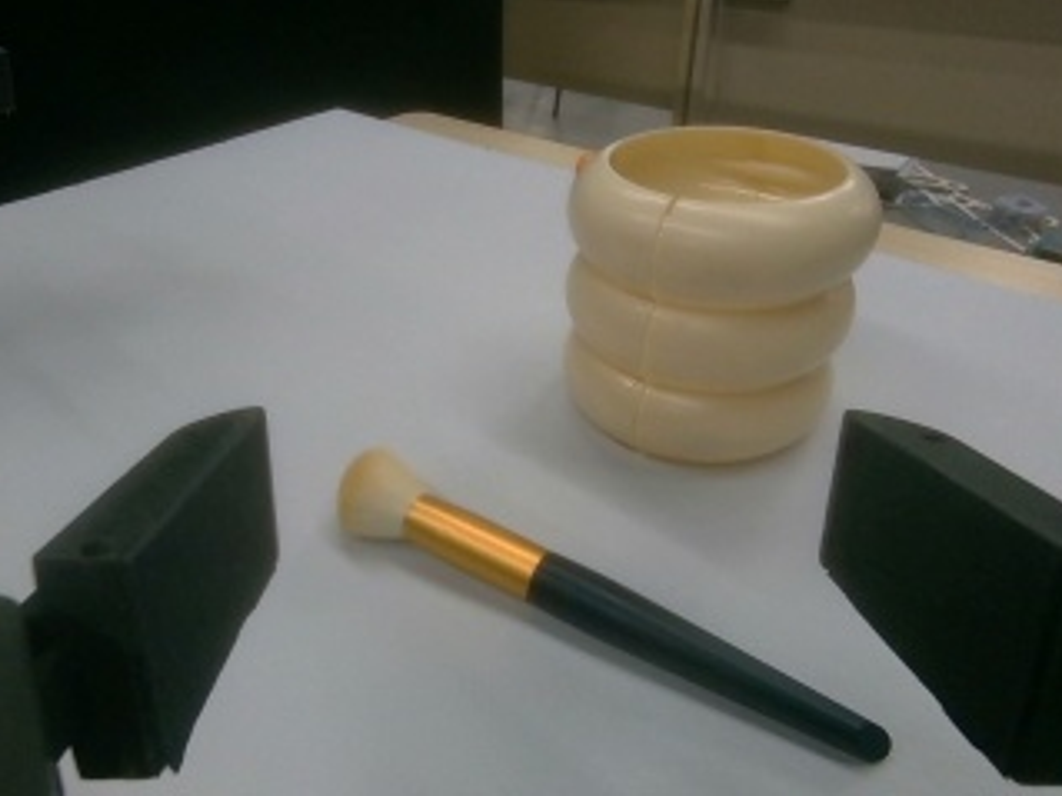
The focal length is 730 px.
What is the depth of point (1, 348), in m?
0.361
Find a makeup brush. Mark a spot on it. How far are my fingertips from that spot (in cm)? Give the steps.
Where the fingertips would meet: at (538, 438), depth ≈ 11.2 cm
Makeup brush: at (391, 511), depth ≈ 23.4 cm
Forward = object depth - fingertip depth = 23.4 - 11.2 = 12.2 cm
Right of the fingertips ≈ -3.8 cm
Down from the fingertips ≈ 3.1 cm
Total distance = √(forward² + right² + down²) = √(12.2² + (-3.8)² + 3.1²) = 13.1 cm
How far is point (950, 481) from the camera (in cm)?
7.8
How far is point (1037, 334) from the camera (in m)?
0.336
